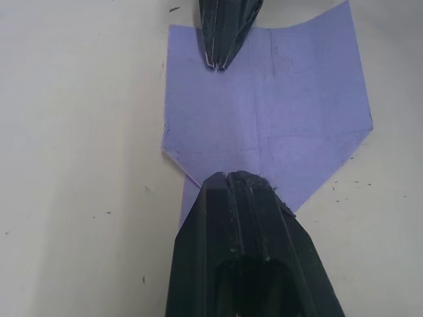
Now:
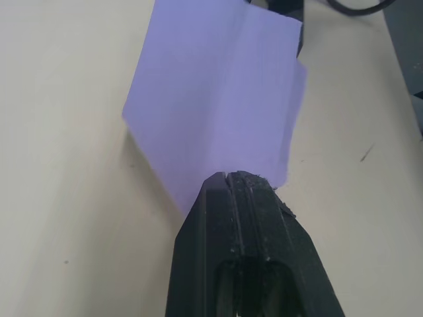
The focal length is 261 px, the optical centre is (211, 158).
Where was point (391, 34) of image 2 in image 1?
out of view
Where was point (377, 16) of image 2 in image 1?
out of view
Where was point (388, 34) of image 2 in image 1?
out of view
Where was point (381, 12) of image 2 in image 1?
out of view
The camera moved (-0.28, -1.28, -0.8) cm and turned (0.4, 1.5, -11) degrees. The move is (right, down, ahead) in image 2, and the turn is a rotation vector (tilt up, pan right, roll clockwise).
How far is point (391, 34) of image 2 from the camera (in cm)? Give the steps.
In image 1: out of view, so can't triangulate
Estimated depth ≈ 20.4 cm
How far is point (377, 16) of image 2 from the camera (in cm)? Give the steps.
In image 1: out of view, so can't triangulate
Estimated depth ≈ 21.0 cm
